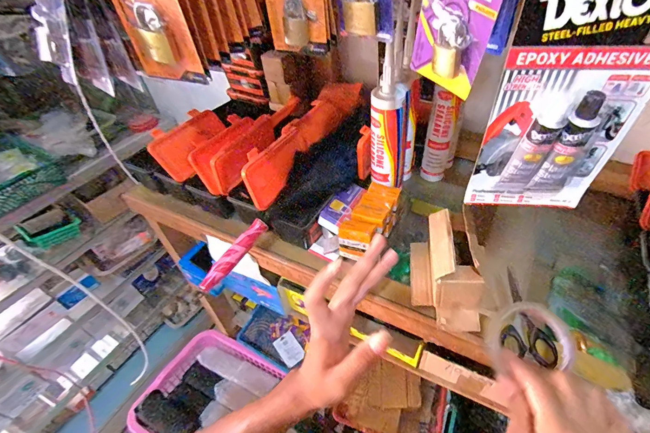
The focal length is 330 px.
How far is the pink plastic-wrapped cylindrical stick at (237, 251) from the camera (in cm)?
46.5
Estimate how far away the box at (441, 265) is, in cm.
44.7
